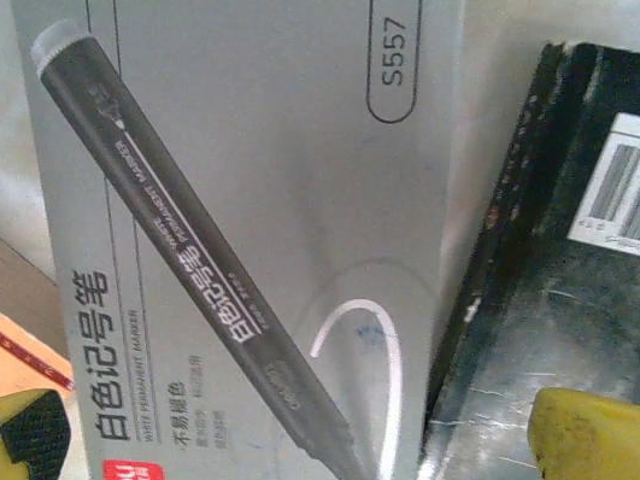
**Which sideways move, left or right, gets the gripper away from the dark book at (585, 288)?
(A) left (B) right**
(A) left

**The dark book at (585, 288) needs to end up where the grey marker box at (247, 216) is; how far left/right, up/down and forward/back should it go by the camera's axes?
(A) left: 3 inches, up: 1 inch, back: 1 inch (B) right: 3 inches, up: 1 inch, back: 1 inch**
(A) left: 3 inches, up: 1 inch, back: 1 inch

